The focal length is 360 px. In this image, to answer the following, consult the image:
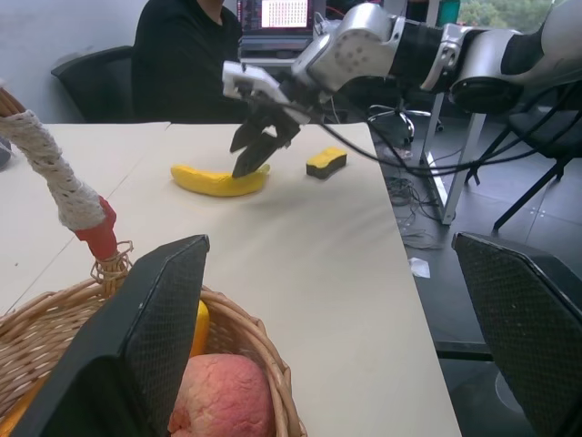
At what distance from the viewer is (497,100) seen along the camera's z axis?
351mm

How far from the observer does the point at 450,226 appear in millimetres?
1509

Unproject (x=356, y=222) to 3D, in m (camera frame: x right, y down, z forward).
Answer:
(0.083, 0.003, 0.452)

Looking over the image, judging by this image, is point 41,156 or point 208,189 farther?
point 208,189

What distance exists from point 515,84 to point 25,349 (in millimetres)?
443

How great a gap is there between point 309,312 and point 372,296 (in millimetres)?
66

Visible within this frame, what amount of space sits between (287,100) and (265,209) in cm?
14.6

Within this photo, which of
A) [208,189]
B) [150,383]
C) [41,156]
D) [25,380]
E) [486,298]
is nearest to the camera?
[150,383]

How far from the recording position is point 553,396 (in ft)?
0.214

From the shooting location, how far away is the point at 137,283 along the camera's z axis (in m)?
0.069

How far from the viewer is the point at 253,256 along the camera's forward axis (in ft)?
1.318

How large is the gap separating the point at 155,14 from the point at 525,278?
3.352 feet

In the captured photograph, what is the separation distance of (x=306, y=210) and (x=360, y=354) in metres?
0.217

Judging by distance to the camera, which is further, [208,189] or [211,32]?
[211,32]

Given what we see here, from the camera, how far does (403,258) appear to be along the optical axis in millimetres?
398

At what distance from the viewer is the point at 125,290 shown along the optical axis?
68mm

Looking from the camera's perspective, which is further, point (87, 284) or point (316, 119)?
point (316, 119)

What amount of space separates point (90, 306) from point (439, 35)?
390mm

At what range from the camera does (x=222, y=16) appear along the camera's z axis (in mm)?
938

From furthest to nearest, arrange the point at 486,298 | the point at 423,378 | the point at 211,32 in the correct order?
the point at 211,32
the point at 423,378
the point at 486,298

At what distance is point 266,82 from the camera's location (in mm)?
392

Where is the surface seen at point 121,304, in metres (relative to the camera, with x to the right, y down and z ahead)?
(-0.030, 0.015, 0.064)

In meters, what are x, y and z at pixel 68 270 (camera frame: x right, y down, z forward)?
(-0.244, 0.056, 0.391)
